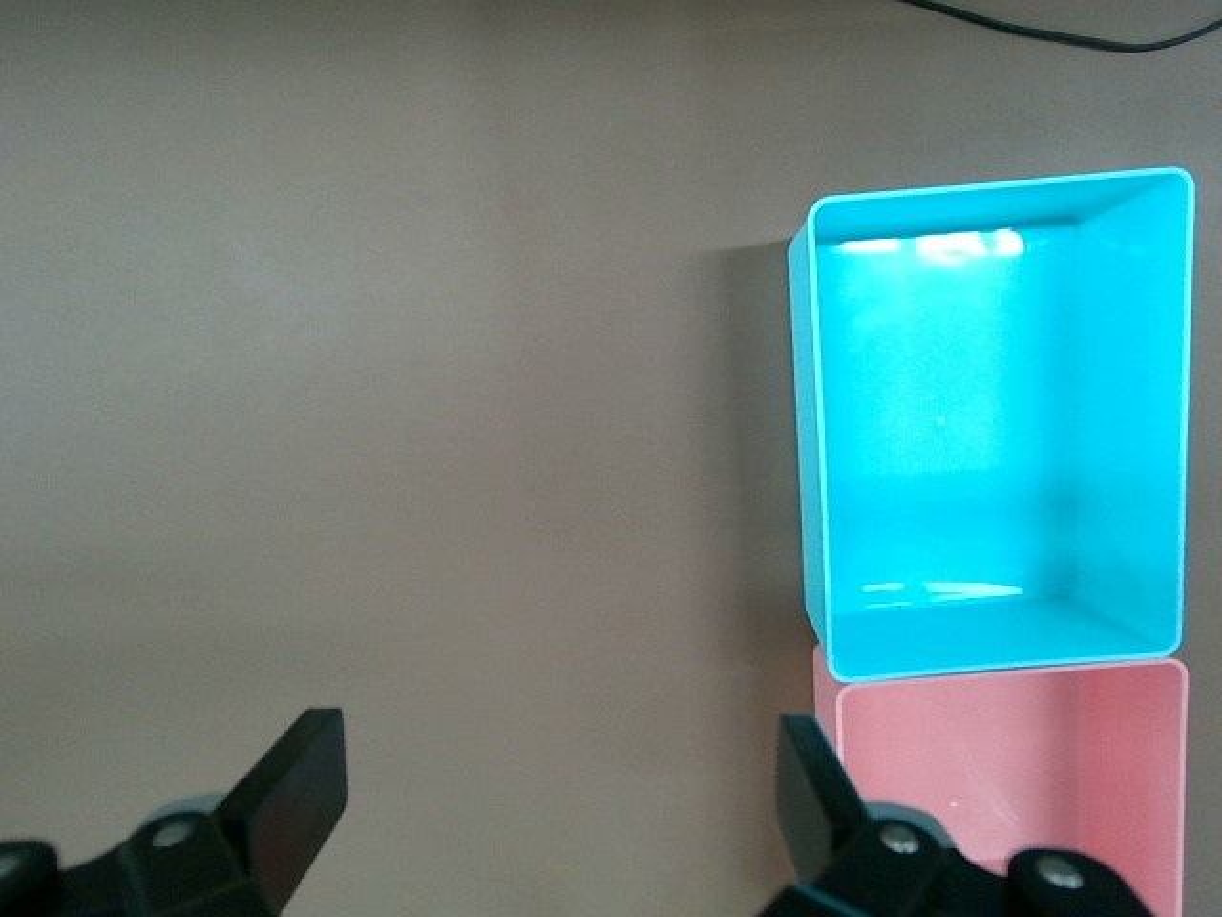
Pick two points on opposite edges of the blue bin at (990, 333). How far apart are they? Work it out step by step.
Actual span: about 32.0 cm
Opposite edges: (988, 183), (1014, 668)
Apparent span = sqrt((1014 - 988)^2 + (668 - 183)^2) = 486 px
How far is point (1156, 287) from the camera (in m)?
0.489
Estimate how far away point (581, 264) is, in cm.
55.9
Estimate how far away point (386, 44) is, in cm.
53.8
